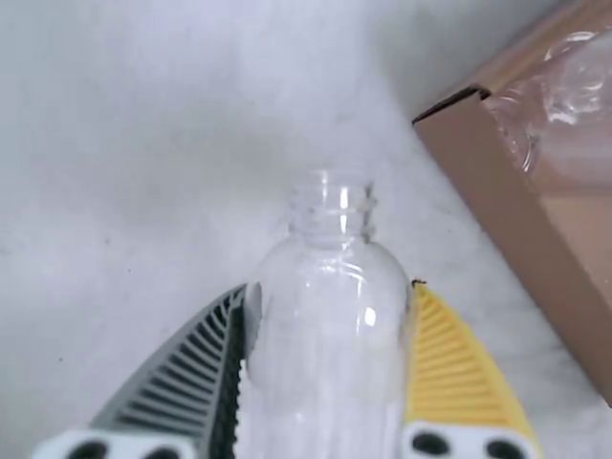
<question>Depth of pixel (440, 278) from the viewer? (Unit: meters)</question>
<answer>That's 0.17 meters.</answer>
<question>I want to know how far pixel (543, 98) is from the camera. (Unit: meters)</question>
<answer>Depth: 0.17 meters.</answer>
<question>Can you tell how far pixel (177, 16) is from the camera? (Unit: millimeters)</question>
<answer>It's 159 millimeters away.</answer>
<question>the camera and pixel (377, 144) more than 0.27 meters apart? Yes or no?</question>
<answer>no</answer>
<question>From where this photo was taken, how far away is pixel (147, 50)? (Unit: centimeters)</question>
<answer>16 centimeters from the camera.</answer>
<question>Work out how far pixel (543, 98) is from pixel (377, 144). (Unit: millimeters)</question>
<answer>~70 millimeters</answer>
